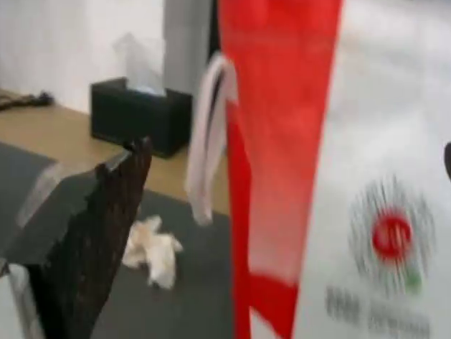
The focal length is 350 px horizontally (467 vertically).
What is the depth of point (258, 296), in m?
0.23
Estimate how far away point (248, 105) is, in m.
0.23
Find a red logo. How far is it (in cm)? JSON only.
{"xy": [392, 236], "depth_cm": 19.0}
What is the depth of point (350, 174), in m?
0.19
